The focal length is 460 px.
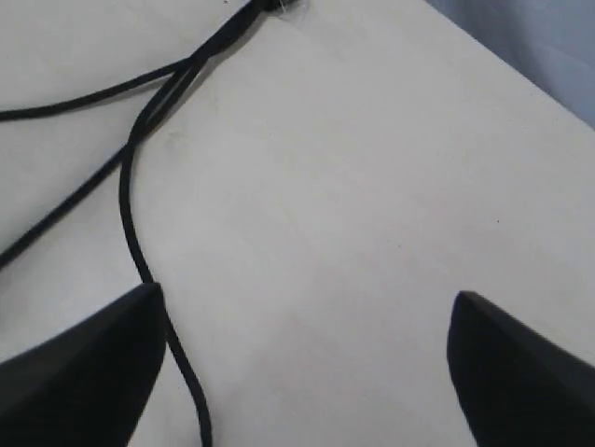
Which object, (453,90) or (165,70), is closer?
(165,70)

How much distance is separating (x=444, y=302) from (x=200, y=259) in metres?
0.183

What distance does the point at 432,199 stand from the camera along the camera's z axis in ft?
1.229

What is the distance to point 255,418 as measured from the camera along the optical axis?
29.6 cm

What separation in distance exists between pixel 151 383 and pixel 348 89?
32.6 cm

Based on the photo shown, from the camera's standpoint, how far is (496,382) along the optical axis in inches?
3.82

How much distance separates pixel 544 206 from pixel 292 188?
0.723 ft

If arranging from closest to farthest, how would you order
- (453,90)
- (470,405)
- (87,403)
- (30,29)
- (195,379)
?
1. (87,403)
2. (470,405)
3. (195,379)
4. (30,29)
5. (453,90)

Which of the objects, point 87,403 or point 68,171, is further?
point 68,171

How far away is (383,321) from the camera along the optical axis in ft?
1.097

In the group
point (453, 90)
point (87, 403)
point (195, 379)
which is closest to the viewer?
point (87, 403)

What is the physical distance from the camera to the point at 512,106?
0.424m

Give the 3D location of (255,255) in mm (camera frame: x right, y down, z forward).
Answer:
(-30, 23, 328)

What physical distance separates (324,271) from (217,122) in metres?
0.140

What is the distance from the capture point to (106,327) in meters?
0.092

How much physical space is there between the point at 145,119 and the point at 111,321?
274mm

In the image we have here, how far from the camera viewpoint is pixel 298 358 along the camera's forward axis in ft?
1.027

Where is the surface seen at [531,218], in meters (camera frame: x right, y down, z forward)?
(0.196, -0.004, 0.390)

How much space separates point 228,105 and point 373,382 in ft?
0.756

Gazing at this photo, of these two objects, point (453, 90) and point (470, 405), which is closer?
point (470, 405)

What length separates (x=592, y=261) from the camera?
1.283ft

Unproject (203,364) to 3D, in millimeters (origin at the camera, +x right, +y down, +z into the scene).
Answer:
(-60, 90, 299)

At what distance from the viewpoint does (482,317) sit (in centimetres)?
10.3
